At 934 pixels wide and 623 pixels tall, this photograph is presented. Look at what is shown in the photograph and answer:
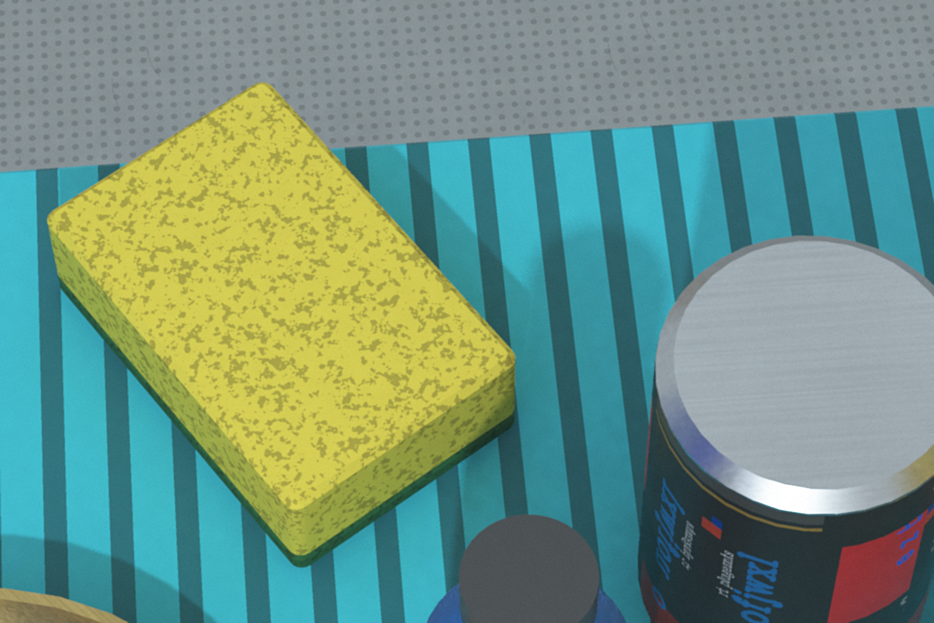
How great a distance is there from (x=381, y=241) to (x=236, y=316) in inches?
1.71

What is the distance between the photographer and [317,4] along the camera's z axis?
2.06m

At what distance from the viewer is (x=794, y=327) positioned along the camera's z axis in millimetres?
797

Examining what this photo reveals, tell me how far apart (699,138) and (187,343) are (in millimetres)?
165

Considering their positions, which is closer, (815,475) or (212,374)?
(815,475)

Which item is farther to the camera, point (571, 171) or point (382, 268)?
point (571, 171)

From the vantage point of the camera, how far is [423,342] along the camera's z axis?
88.2 centimetres

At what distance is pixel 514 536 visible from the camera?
743 millimetres

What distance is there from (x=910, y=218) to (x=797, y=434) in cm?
17.5

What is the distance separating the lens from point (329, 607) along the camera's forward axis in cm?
88.2

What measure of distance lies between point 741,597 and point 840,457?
5.7cm

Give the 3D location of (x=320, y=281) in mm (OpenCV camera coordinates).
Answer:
(-38, -8, 891)

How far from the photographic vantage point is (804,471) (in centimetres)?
77.7

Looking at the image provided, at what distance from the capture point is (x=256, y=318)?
0.89 metres

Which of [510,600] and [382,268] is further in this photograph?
[382,268]

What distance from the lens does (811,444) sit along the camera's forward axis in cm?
78.1

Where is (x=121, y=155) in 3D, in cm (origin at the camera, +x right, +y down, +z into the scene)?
(-20.1, -9.1, 200.6)

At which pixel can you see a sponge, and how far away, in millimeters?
[284,322], 885 millimeters
